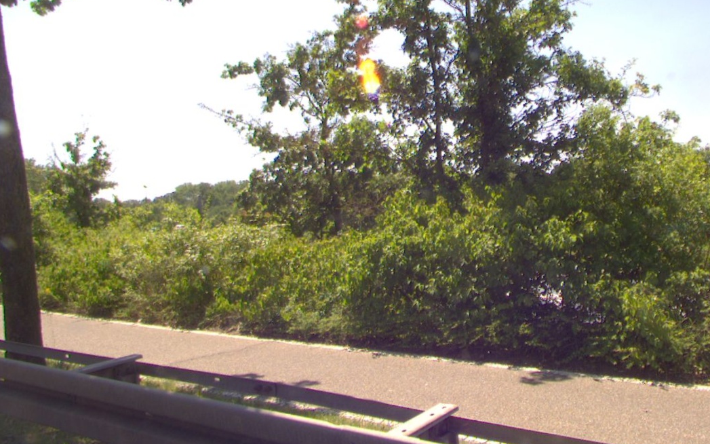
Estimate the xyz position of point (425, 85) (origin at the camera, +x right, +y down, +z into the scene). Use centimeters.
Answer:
(105, -193, 982)

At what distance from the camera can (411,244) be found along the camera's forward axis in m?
7.08

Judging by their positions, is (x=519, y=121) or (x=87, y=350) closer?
(x=87, y=350)

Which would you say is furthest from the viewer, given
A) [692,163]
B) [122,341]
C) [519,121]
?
[519,121]

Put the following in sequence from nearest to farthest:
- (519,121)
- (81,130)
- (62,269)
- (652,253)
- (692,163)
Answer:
(652,253), (692,163), (519,121), (62,269), (81,130)

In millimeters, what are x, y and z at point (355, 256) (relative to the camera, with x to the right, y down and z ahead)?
(25, 411, 8293)

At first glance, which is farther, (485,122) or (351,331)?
(485,122)

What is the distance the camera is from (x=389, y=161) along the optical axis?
1011 centimetres

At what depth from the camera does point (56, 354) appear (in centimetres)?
747

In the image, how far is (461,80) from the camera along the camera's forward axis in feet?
30.3

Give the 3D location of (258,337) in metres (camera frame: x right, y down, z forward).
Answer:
(-1.12, 1.32, 8.03)

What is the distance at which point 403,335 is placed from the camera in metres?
6.96

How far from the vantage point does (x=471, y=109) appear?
881 cm

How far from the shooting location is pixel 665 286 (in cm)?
608

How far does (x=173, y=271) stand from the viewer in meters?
10.1

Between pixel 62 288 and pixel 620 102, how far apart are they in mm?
9038

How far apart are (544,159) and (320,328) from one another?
365cm

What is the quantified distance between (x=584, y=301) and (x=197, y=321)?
529cm

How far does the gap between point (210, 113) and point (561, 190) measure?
11.8 m

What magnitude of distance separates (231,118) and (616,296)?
507 inches

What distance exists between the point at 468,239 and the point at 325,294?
6.83 feet

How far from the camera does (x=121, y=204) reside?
2129cm

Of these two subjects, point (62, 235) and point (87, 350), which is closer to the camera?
point (87, 350)
